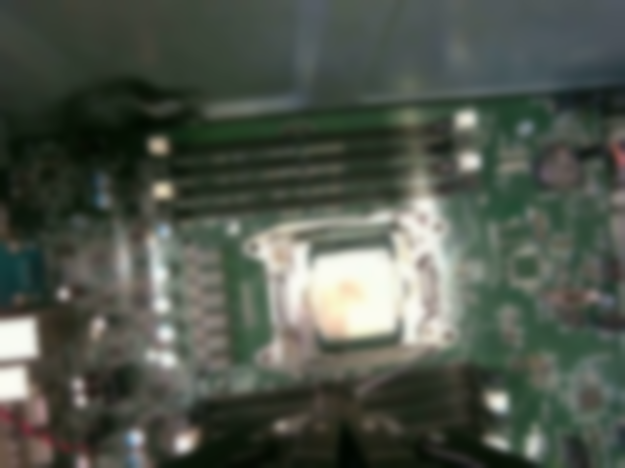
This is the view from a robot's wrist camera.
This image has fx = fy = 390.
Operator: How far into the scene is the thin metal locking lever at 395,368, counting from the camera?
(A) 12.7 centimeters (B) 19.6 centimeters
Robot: (B) 19.6 centimeters
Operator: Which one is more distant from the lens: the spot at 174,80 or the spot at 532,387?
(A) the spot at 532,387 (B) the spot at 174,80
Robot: (A) the spot at 532,387
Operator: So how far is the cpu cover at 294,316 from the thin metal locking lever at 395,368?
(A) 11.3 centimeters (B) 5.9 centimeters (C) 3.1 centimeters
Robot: (B) 5.9 centimeters
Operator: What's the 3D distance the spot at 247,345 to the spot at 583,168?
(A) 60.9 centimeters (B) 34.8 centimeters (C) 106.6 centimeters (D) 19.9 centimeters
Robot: (D) 19.9 centimeters
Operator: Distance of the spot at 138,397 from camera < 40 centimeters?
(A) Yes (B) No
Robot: (A) Yes
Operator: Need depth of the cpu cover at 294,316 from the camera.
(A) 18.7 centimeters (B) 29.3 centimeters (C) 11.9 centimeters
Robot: (A) 18.7 centimeters
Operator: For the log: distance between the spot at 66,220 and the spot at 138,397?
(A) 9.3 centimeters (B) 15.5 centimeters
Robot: (A) 9.3 centimeters
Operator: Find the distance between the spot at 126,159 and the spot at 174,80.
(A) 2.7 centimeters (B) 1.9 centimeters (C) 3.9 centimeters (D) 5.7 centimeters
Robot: (D) 5.7 centimeters
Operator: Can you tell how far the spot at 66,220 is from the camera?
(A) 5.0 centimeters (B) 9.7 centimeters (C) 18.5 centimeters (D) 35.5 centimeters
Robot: (C) 18.5 centimeters
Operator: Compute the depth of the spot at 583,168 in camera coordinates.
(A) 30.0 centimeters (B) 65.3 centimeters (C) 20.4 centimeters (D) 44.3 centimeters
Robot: (C) 20.4 centimeters
